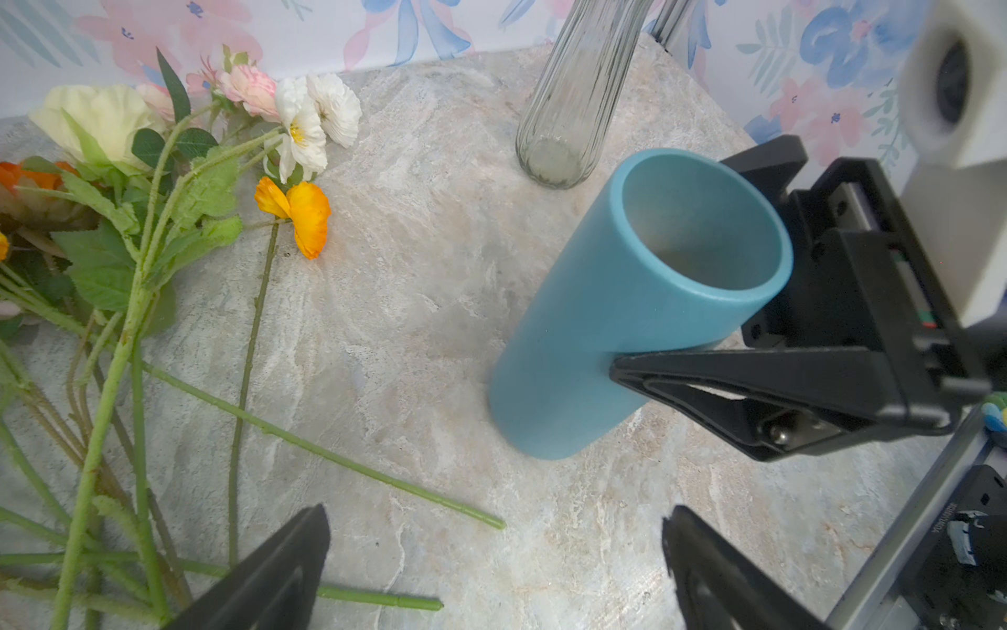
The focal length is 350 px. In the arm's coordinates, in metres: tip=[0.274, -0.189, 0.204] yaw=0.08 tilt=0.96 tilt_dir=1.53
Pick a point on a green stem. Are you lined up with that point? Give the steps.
Green stem: pixel (155, 373)
Going straight down, the gripper lands at: (446, 525)
Offset right in the image ≈ -0.209 m
Offset up in the image ≈ 0.089 m
Image right, in the arm's axes = (cos(yaw), sin(yaw)) = (cos(0.08), sin(0.08)) = (0.997, 0.080)
Image up, in the arm's axes = (-sin(yaw), cos(yaw)) = (-0.080, 0.997)
Move = offset right × image right + offset up × image up = -0.209 × (0.997, 0.080) + 0.089 × (-0.080, 0.997) = (-0.215, 0.072) m
Target = tip + move = (0.274, -0.189) + (-0.215, 0.072) = (0.059, -0.117) m
Length of the move = √((-0.215)² + 0.072²) = 0.227 m
Lined up (within 0.02 m)? 0.227 ≥ 0.02, so no
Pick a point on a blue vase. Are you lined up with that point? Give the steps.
Blue vase: pixel (634, 283)
Going straight down, the gripper lands at: (446, 525)
Offset right in the image ≈ 0.050 m
Offset up in the image ≈ 0.071 m
Image right, in the arm's axes = (cos(yaw), sin(yaw)) = (cos(0.08), sin(0.08)) = (0.997, 0.080)
Image up, in the arm's axes = (-sin(yaw), cos(yaw)) = (-0.080, 0.997)
Move = offset right × image right + offset up × image up = 0.050 × (0.997, 0.080) + 0.071 × (-0.080, 0.997) = (0.044, 0.075) m
Target = tip + move = (0.274, -0.189) + (0.044, 0.075) = (0.318, -0.114) m
Length of the move = √(0.044² + 0.075²) = 0.087 m
Lined up (within 0.02 m)? 0.087 ≥ 0.02, so no
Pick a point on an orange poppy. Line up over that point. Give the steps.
Orange poppy: pixel (302, 206)
Going straight down, the gripper lands at: (446, 525)
Offset right in the image ≈ -0.144 m
Offset up in the image ≈ 0.234 m
Image right, in the arm's axes = (cos(yaw), sin(yaw)) = (cos(0.08), sin(0.08)) = (0.997, 0.080)
Image up, in the arm's axes = (-sin(yaw), cos(yaw)) = (-0.080, 0.997)
Move = offset right × image right + offset up × image up = -0.144 × (0.997, 0.080) + 0.234 × (-0.080, 0.997) = (-0.162, 0.222) m
Target = tip + move = (0.274, -0.189) + (-0.162, 0.222) = (0.112, 0.033) m
Length of the move = √((-0.162)² + 0.222²) = 0.275 m
Already lined up (within 0.02 m)? 0.275 ≥ 0.02, so no
